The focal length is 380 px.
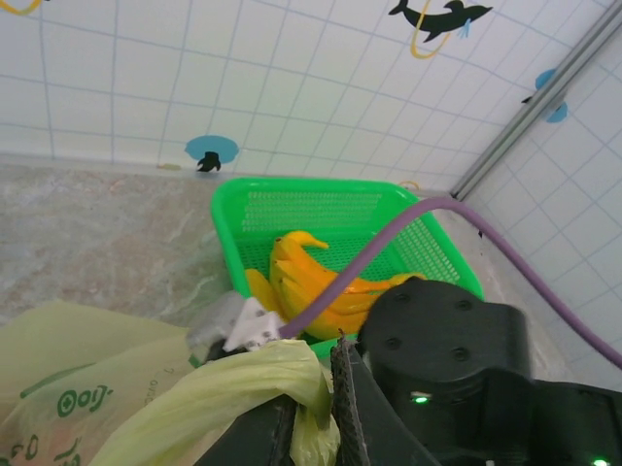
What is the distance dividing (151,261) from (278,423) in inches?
18.69

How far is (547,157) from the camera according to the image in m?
0.794

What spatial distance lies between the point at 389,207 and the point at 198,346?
0.528 metres

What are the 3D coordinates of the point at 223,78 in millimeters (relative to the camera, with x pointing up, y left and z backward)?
(232, 128, -560)

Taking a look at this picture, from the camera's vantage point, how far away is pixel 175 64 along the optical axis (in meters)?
0.523

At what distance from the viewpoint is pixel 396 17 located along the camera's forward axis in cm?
57.1

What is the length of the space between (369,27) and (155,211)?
1.380 ft

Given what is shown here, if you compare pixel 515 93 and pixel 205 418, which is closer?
pixel 205 418

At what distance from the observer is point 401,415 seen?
159 millimetres

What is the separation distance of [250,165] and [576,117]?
0.649m

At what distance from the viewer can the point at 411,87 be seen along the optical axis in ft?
2.237

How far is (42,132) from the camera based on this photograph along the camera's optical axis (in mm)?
537

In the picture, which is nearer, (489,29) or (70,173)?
(70,173)

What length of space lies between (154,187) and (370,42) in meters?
0.404

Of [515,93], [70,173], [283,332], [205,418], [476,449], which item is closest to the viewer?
[205,418]

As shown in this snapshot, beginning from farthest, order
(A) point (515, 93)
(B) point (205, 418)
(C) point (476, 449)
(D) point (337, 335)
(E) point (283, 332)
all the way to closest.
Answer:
1. (A) point (515, 93)
2. (D) point (337, 335)
3. (E) point (283, 332)
4. (C) point (476, 449)
5. (B) point (205, 418)

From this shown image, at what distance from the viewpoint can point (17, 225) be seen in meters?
0.460

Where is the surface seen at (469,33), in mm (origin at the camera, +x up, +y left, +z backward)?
(337, -268, -631)

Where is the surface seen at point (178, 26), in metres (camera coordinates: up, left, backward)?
(0.269, 0.170, -0.488)

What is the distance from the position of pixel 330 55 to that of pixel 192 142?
0.261m

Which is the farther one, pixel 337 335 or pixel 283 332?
pixel 337 335

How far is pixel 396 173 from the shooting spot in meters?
0.857

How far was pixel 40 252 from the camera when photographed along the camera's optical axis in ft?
1.473
